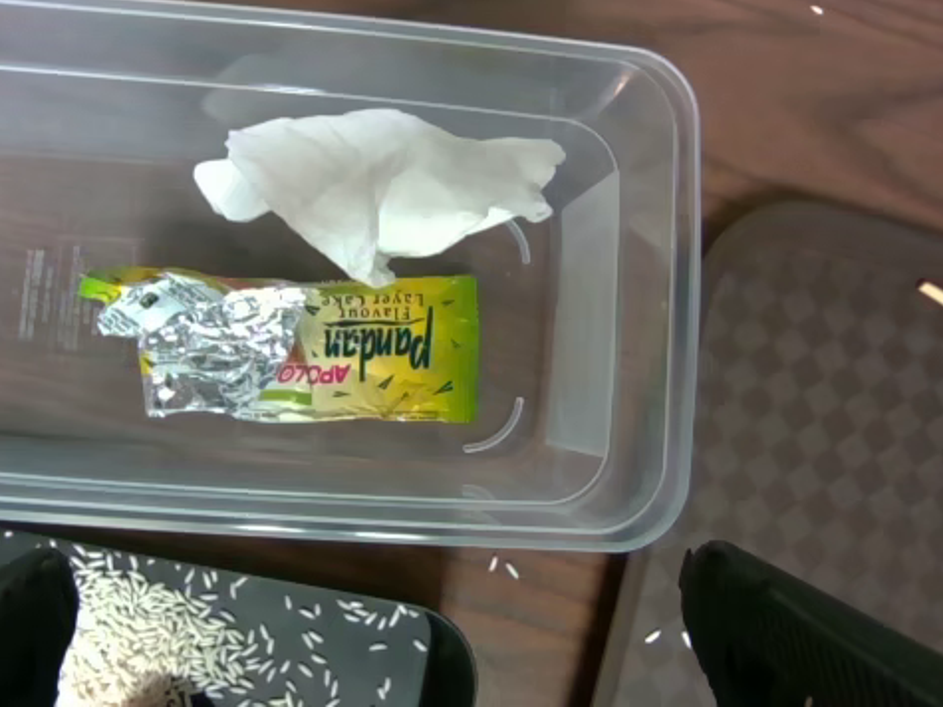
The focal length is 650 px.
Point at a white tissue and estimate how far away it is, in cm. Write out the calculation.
Pixel: (386, 187)
Edges: (205, 162), (504, 222)
Span in the image = √((504 − 205)² + (222 − 162)²) = 305 px
Actual span ≈ 10.4 cm
Depth = focal length × actual span / span in the image = 650 × 10.4 / 305 = 22.2 cm
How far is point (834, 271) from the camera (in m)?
0.27
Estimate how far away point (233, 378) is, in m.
0.23
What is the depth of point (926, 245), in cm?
27.1
